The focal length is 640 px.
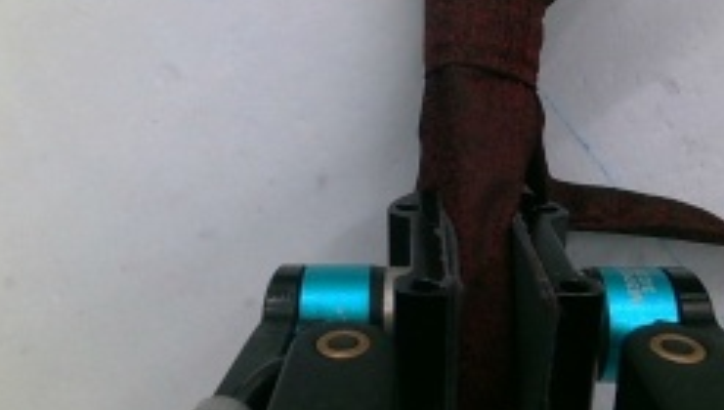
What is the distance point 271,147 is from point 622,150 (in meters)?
0.07

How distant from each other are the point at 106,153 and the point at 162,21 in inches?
1.24

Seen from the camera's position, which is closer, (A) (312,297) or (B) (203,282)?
(A) (312,297)

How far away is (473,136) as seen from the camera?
0.09 m

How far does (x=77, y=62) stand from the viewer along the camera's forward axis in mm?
146

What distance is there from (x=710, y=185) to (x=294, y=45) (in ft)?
0.28

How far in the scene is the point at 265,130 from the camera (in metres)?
0.13

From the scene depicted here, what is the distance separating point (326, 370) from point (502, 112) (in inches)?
1.76

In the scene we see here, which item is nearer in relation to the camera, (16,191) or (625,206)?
(625,206)

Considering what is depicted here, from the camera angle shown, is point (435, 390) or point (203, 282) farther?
point (203, 282)

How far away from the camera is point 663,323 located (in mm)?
72

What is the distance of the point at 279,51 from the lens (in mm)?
135

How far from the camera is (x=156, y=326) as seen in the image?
0.13 metres

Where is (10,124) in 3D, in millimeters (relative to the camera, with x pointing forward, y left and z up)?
(147, 78, 18)

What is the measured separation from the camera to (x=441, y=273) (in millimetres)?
76

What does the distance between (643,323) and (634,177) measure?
43mm

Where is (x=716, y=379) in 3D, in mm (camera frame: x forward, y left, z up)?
(62, -36, -18)

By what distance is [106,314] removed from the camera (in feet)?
0.43

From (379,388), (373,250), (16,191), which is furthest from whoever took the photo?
(16,191)

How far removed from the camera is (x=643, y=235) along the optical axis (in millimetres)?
94

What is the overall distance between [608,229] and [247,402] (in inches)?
2.29

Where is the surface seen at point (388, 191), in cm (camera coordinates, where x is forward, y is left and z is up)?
(12.2, -0.5, 0.3)

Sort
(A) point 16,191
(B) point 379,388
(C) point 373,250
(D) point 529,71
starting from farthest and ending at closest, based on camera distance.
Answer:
(A) point 16,191
(C) point 373,250
(D) point 529,71
(B) point 379,388
